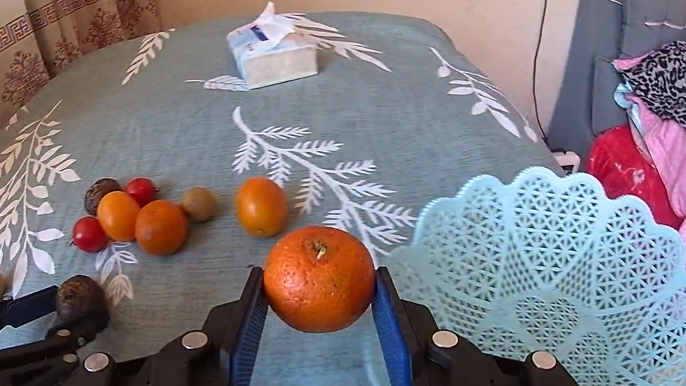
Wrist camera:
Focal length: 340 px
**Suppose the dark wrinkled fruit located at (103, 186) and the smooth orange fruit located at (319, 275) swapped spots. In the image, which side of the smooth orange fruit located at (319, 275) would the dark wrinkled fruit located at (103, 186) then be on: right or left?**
Right.

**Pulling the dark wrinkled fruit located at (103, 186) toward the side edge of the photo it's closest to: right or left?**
Left.

